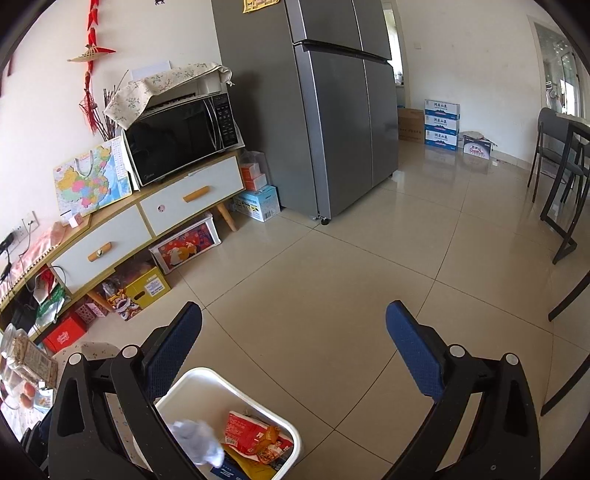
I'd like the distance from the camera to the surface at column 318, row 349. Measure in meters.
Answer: around 0.590 meters
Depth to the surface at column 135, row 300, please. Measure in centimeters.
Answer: around 74.5 centimeters
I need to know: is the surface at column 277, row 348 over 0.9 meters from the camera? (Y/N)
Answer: N
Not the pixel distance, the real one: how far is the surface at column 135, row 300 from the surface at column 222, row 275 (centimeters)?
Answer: around 40.1 centimeters
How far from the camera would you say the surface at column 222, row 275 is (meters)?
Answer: around 0.899 meters
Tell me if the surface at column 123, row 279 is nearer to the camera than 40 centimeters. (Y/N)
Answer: N
